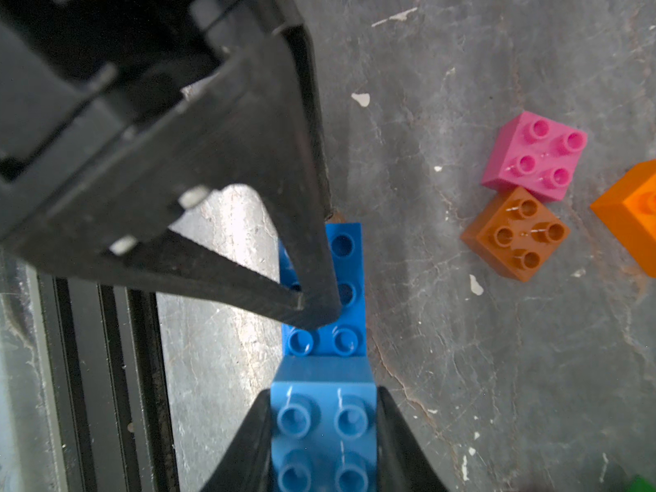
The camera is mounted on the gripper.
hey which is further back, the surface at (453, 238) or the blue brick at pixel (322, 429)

the surface at (453, 238)

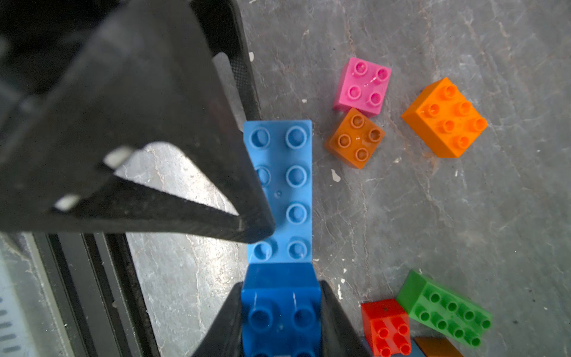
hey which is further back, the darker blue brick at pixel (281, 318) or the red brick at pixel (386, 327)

the red brick

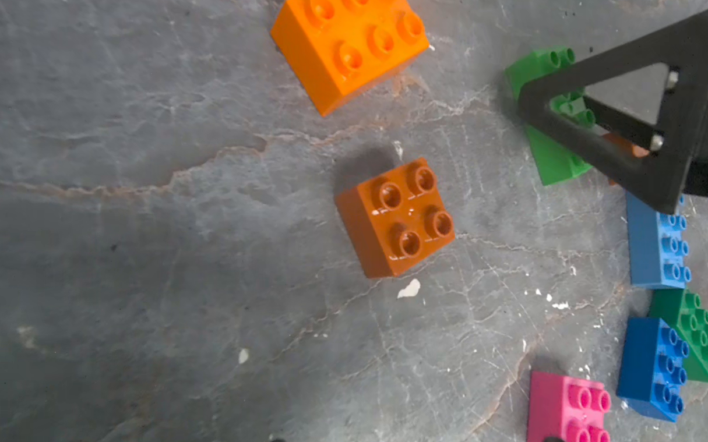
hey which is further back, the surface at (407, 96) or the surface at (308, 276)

the surface at (407, 96)

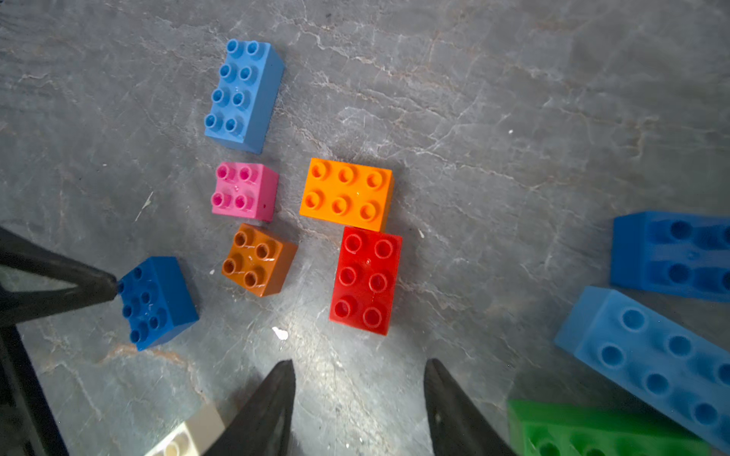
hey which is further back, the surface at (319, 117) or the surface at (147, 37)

the surface at (147, 37)

